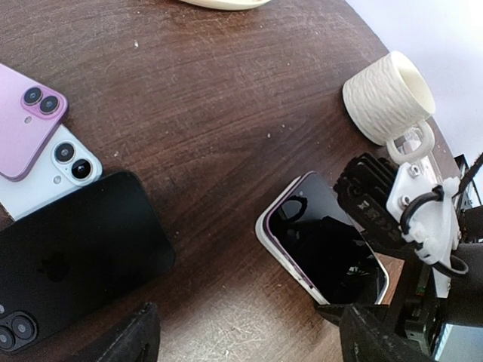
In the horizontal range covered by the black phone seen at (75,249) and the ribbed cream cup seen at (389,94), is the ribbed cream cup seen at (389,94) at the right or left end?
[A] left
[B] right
[B]
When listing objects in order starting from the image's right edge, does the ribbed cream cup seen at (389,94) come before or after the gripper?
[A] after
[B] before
[B]
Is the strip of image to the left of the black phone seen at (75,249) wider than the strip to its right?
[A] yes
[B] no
[B]
